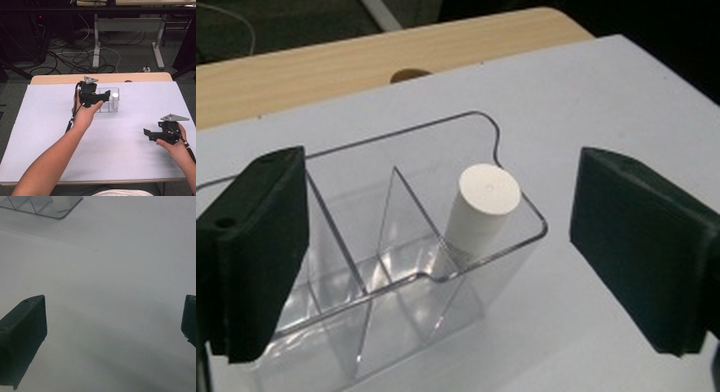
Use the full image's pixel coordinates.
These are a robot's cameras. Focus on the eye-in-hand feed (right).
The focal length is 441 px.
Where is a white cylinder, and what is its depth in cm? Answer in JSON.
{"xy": [480, 209], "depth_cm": 17.5}
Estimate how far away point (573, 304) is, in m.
0.257
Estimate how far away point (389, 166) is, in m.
0.195
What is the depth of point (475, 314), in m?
0.231
